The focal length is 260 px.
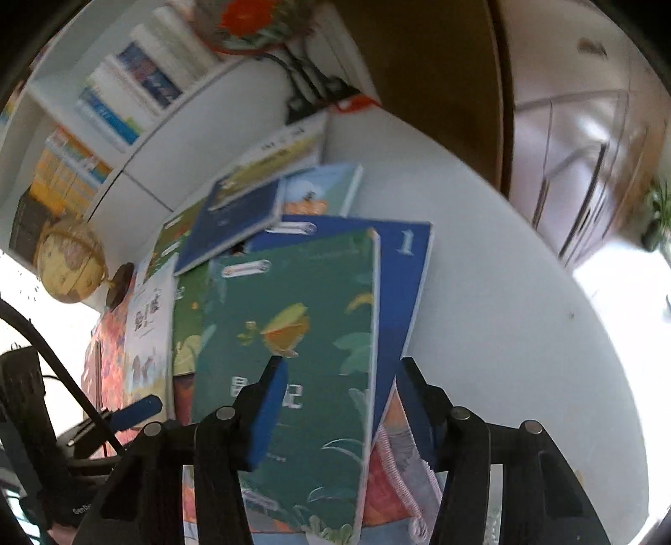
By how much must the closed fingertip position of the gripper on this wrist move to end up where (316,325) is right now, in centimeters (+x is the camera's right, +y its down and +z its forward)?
(-1.7, -1.7, 5.1)

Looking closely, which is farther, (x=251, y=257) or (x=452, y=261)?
(x=251, y=257)

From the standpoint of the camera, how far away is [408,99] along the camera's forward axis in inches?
11.88

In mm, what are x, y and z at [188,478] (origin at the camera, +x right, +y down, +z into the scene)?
(-157, 191, 186)

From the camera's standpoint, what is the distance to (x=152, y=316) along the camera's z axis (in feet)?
0.932

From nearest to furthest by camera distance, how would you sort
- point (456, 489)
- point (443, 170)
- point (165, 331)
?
point (456, 489) < point (443, 170) < point (165, 331)

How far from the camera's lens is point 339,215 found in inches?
8.79

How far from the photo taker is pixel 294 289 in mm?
197

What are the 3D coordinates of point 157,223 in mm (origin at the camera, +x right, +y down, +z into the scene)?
(-434, -176, 489)

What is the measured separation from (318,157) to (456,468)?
298 mm

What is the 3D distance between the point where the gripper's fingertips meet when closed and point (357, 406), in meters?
0.039

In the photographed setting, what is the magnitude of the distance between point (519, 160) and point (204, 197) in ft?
1.585

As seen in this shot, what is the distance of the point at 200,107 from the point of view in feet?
1.091

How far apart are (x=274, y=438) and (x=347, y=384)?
6.8 centimetres

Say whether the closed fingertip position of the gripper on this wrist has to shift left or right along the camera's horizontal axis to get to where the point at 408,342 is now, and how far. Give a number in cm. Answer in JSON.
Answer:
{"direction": "right", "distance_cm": 4.3}

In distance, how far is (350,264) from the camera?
18.6cm

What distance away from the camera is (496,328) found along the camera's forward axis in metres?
0.150

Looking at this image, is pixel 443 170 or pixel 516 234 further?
pixel 443 170

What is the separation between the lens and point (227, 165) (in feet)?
1.478

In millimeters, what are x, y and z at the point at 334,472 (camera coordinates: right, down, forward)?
(-3, 111, 136)

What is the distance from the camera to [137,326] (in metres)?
0.302

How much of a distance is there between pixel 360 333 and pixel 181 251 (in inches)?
10.98

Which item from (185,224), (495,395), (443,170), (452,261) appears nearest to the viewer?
(495,395)

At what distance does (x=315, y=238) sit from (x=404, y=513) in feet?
0.715

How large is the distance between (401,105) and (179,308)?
0.452 m

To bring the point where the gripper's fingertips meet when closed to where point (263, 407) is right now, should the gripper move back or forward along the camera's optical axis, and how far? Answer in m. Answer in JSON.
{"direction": "back", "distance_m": 0.048}

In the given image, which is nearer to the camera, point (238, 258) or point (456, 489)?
point (456, 489)
